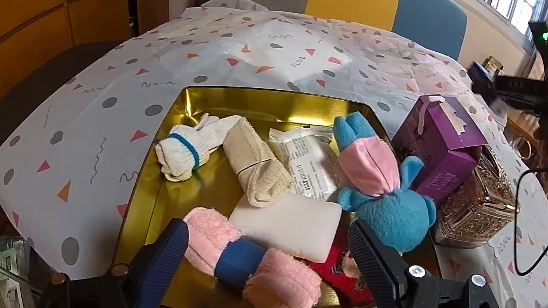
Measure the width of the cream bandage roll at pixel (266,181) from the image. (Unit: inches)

1.7 inches

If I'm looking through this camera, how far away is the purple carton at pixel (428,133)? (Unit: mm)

221 millimeters

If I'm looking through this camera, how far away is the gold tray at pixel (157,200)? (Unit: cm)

23.9 centimeters

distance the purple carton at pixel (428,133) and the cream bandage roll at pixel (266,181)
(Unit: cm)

18.6 centimeters

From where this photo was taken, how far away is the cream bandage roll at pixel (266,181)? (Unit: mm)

213 millimeters

